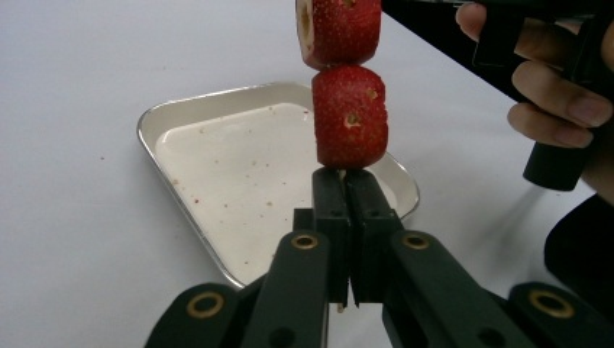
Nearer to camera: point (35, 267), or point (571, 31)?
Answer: point (35, 267)
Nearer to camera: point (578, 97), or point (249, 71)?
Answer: point (578, 97)
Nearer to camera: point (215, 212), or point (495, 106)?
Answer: point (215, 212)
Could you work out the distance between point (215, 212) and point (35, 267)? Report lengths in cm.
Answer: 8.2 centimeters
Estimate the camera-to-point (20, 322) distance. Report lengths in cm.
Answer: 12.5 centimeters
